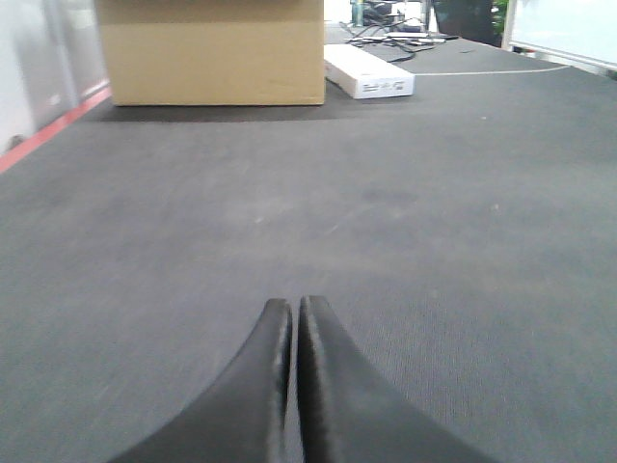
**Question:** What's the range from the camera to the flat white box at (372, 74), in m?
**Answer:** approximately 1.097m

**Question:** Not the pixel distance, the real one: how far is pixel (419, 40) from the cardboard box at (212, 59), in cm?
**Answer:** approximately 131.7cm

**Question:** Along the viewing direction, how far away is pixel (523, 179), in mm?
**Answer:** approximately 632mm

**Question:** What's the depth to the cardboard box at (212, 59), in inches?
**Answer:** approximately 38.7in

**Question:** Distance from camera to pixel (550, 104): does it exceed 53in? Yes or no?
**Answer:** no

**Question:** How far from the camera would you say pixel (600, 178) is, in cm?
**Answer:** approximately 63.2cm

